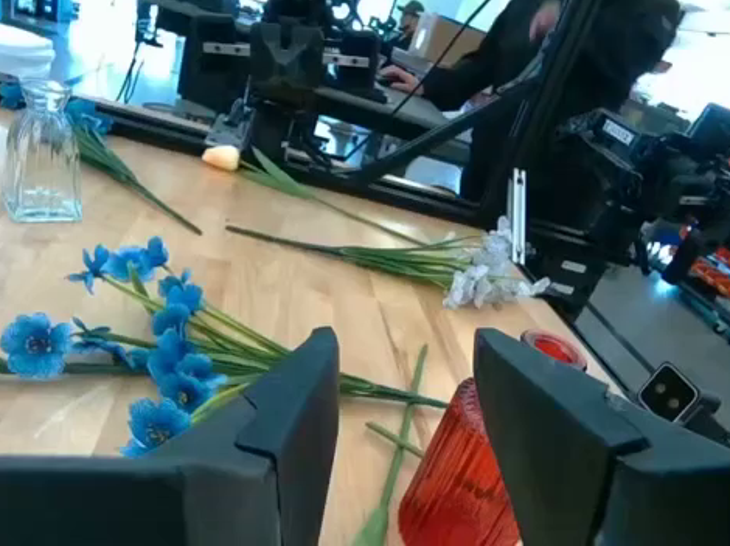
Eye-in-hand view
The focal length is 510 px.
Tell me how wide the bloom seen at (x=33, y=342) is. That'd be about 3.5 centimetres.
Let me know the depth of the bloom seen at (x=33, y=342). Approximately 27.0 centimetres.
